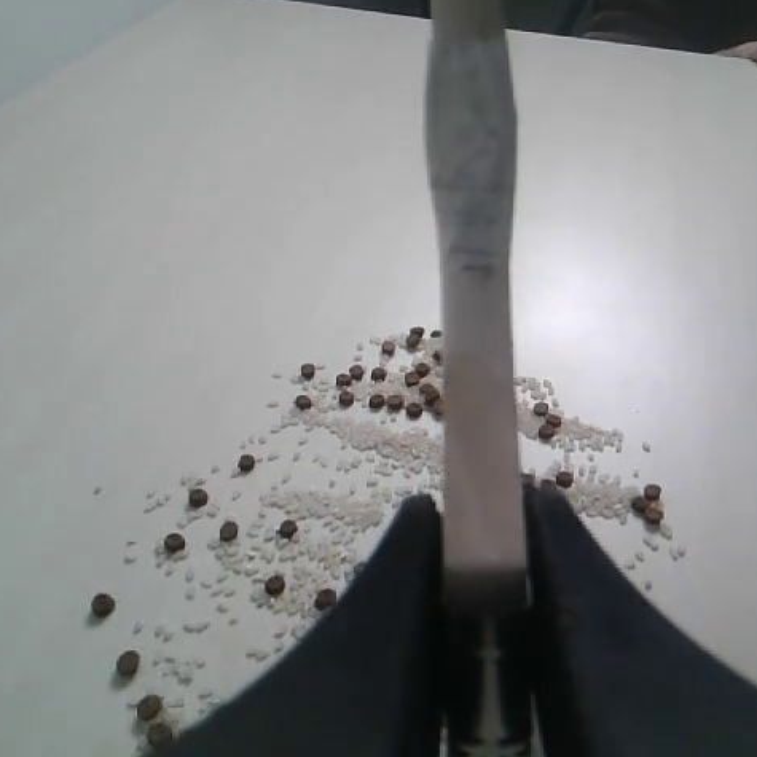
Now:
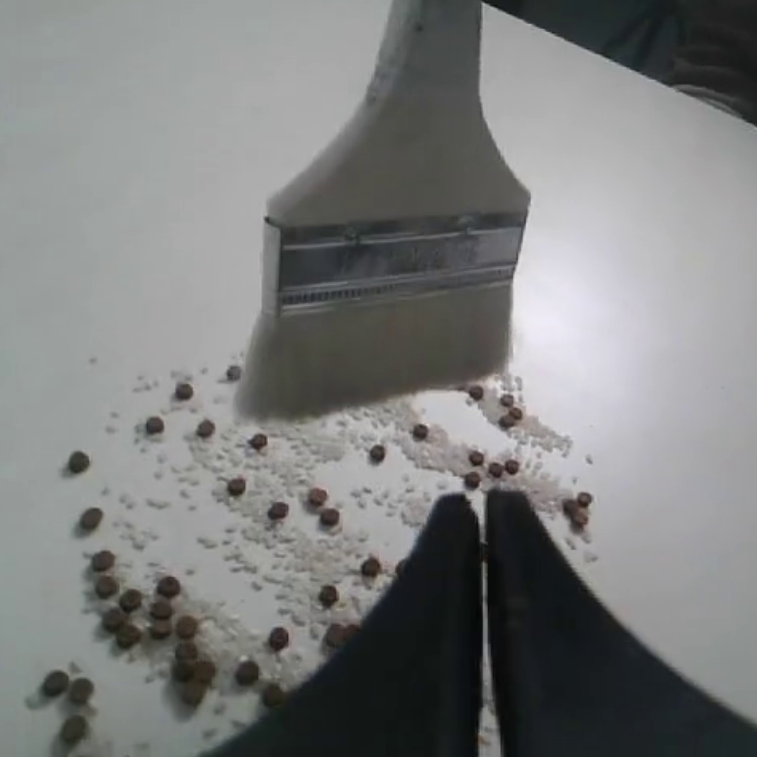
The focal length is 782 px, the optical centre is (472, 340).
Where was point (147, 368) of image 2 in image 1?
[155, 485]
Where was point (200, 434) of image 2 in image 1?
[225, 540]
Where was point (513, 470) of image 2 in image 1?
[567, 483]
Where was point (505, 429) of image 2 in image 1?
[547, 440]
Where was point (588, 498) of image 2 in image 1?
[656, 489]
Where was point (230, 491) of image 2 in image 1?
[269, 591]
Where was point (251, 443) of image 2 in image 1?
[280, 533]
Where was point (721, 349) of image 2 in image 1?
[754, 292]
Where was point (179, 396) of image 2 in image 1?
[193, 504]
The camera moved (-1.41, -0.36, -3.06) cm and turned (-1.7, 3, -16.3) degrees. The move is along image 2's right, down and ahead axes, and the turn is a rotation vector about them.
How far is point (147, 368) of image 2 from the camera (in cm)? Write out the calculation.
Match in image 1: (155, 485)
Lens distortion: small
With the camera's turn undone = (155, 485) rotated by (1.7, -3, 16.3) degrees = (82, 362)
Disparity in x = 82 - 147 = -65 px
Pixels from centre = 82 - 472 = -390 px
Depth = (focal length * move right - pixels from centre * move ahead) / disparity = (782 * (-1.41) - (-390) * (-3.06)) / (-65) = (-1102.62 - 1193.4) / (-65) = -2296.02 / (-65) = 35.3 cm
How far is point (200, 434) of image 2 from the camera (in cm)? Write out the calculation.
Match in image 1: (225, 540)
Lens distortion: small
With the camera's turn undone = (225, 540) rotated by (1.7, -3, 16.3) degrees = (137, 435)
Disparity in x = 137 - 200 = -63 px
Pixels from centre = 137 - 472 = -335 px
Depth = (focal length * move right - pixels from centre * move ahead) / disparity = (782 * (-1.41) - (-335) * (-3.06)) / (-63) = (-1102.62 - 1025.1) / (-63) = -2127.72 / (-63) = 33.8 cm
